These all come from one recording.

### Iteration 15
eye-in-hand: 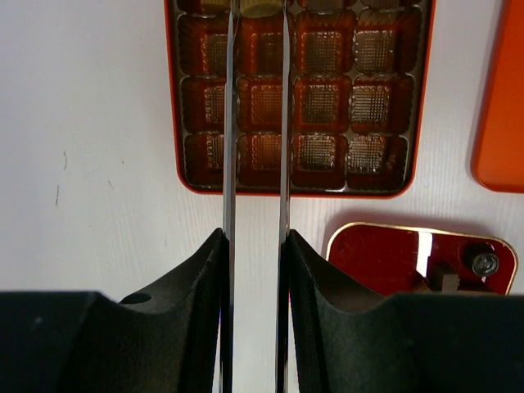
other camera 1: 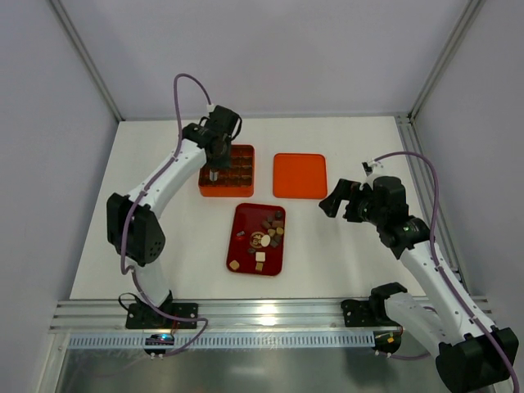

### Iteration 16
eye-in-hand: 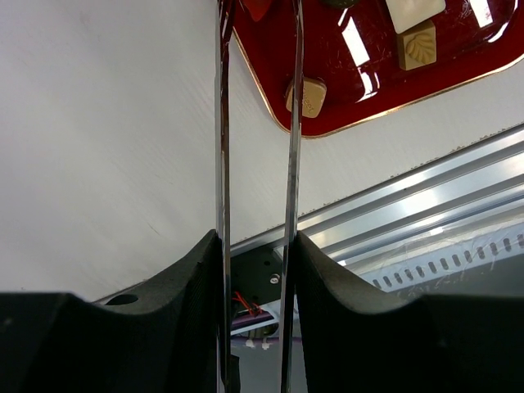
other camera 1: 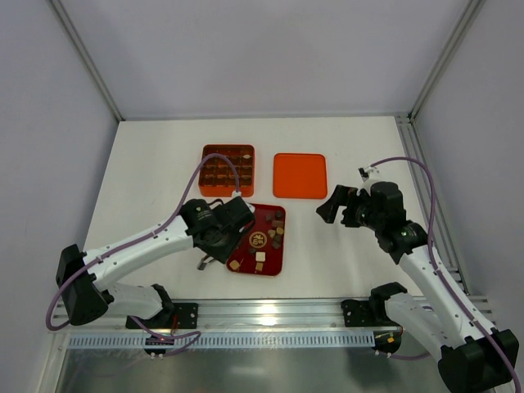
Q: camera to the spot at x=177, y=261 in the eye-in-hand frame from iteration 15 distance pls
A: About 34.4 centimeters.
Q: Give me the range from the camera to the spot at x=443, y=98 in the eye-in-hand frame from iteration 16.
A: I'd say 22.2 centimeters.
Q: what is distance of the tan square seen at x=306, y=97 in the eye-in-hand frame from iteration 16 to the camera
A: About 21.8 centimeters.
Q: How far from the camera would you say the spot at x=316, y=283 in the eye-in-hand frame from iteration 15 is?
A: 8.5 centimeters or so.
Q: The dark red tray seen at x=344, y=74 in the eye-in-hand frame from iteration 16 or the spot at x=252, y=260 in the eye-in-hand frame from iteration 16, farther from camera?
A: The spot at x=252, y=260 in the eye-in-hand frame from iteration 16 is farther.
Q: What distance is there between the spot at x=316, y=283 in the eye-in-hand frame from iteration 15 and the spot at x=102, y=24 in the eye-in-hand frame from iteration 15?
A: About 31.3 centimeters.
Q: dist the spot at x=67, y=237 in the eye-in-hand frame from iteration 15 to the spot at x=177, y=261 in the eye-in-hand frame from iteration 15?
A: It's about 12.8 centimeters.
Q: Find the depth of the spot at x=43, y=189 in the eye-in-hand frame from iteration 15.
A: Somewhere near 34.1 centimeters.
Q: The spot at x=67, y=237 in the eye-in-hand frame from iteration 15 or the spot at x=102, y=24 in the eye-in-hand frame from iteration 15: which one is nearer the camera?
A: That's the spot at x=102, y=24 in the eye-in-hand frame from iteration 15.
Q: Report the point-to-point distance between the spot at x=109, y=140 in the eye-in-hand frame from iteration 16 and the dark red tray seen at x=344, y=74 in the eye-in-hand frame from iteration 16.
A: Estimated: 19.4 centimeters.
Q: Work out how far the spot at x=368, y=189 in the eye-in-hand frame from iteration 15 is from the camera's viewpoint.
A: 24.6 centimeters from the camera.
